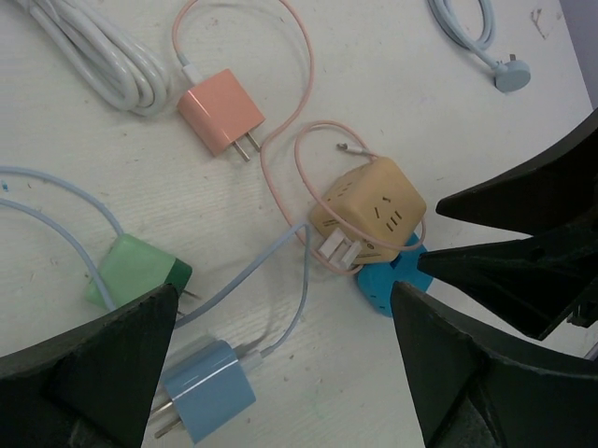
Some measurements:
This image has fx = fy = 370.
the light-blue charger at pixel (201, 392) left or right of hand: Left
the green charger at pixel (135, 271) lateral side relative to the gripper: Left
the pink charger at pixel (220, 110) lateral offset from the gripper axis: Left by 4.6 cm
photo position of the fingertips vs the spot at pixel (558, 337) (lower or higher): Higher
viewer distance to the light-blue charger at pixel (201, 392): 20.4 cm
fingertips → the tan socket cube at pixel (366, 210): 11.4 cm
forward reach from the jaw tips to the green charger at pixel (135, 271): 3.2 cm
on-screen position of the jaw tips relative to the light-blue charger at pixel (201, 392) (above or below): Above
